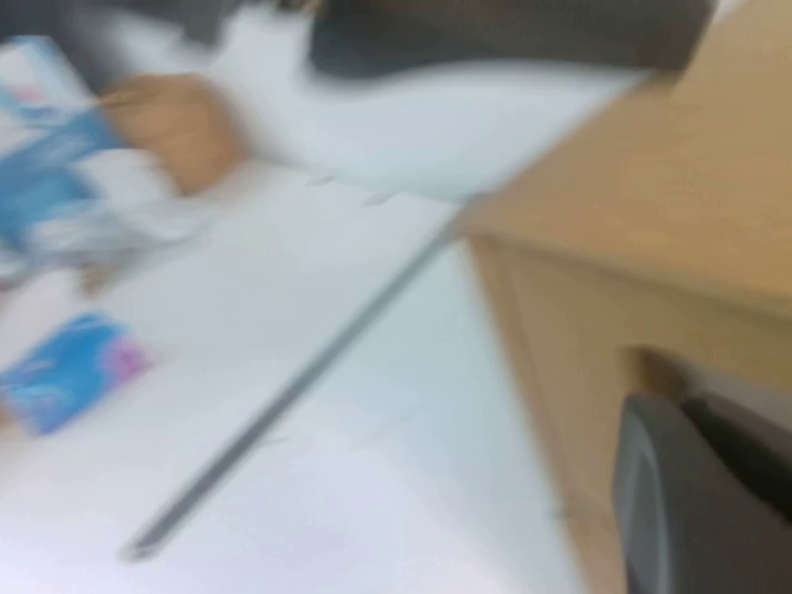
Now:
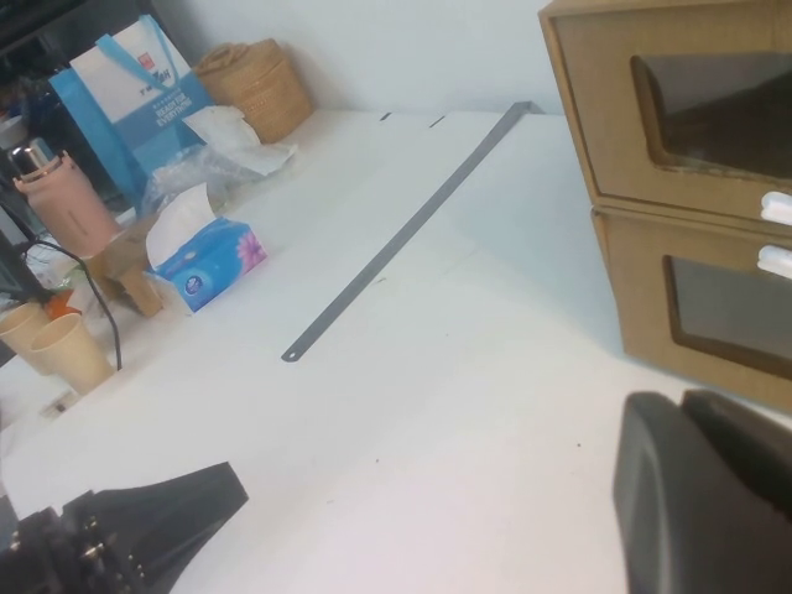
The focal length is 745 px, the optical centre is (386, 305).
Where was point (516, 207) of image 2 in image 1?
[460, 348]
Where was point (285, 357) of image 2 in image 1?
[124, 549]
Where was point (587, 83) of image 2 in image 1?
[553, 350]
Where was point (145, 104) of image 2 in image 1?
[26, 145]
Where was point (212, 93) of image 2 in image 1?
[121, 132]
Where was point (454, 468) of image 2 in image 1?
out of view
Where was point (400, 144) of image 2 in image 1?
[333, 222]
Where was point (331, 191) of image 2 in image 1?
[242, 276]
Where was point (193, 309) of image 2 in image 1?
[40, 432]
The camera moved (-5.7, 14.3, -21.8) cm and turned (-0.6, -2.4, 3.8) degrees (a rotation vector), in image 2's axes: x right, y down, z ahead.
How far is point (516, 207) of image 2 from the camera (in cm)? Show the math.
Same point in image 1: (460, 348)
Lens distortion: small
Corrected for the turn = (460, 348) rotated by (0.6, 2.4, -3.8) degrees = (494, 334)
Disparity in y = 334 - 207 = 127 px
Pixels from centre = 334 - 305 = 29 px
Depth = (focal length · move down - pixels from centre · move ahead) / disparity = (745 · 14.3 - 29 · (-21.8)) / 127 = (10653.5 - (-632.2)) / 127 = 11285.7 / 127 = 88.9 cm
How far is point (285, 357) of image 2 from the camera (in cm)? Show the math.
Same point in image 1: (124, 549)
Lens distortion: small
Corrected for the turn = (124, 549) rotated by (0.6, 2.4, -3.8) degrees = (175, 553)
Disparity in y = 553 - 357 = 196 px
Pixels from centre = 553 - 305 = 248 px
Depth = (focal length · move down - pixels from centre · move ahead) / disparity = (745 · 14.3 - 248 · (-21.8)) / 196 = (10653.5 - (-5406.4)) / 196 = 16059.9 / 196 = 81.9 cm
